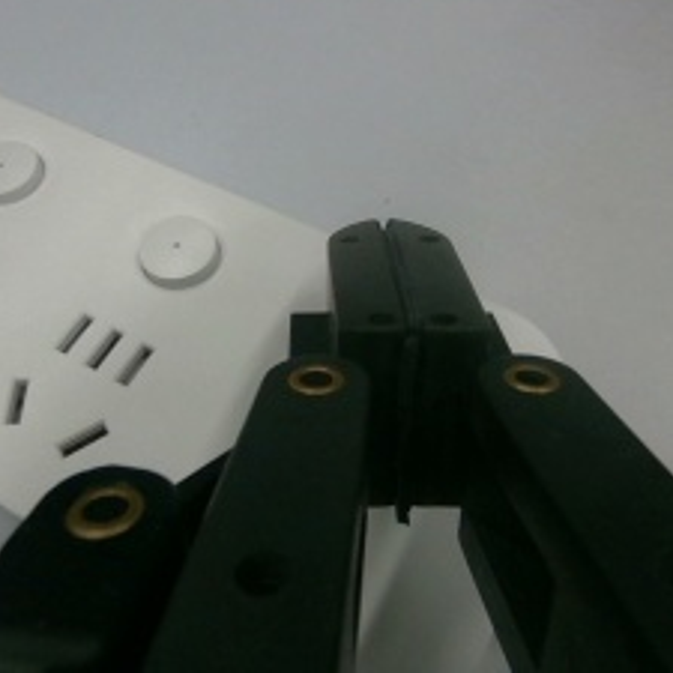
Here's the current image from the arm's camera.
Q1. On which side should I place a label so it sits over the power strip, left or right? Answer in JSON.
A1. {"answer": "left"}

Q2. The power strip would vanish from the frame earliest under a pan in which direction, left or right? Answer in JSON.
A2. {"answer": "right"}

